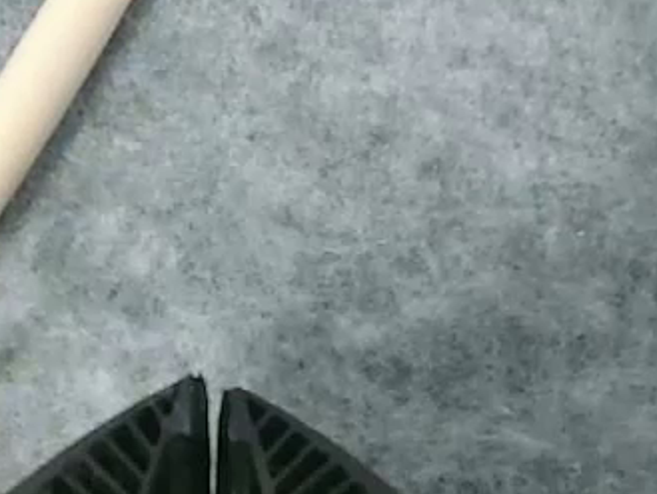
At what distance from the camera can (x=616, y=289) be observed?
0.15 meters

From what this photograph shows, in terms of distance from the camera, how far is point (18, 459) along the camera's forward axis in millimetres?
147

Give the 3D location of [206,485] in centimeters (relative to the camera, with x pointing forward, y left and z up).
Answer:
(12.8, 1.8, -3.4)

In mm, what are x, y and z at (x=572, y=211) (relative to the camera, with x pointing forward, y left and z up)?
(146, -39, 6)

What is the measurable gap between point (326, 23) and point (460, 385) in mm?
63

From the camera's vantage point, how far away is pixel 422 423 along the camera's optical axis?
0.474 feet

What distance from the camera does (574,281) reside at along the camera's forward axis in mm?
146

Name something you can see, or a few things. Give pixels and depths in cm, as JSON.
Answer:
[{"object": "cream pen", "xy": [52, 63], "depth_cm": 14.5}]

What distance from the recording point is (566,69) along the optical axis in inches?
5.76

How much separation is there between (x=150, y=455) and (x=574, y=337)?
0.07 meters

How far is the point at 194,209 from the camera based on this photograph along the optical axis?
149 mm

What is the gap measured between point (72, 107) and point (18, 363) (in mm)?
44

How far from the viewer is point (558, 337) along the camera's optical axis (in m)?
0.14

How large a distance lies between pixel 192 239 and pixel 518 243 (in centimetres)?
5.3

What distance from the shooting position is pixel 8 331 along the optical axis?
0.15m
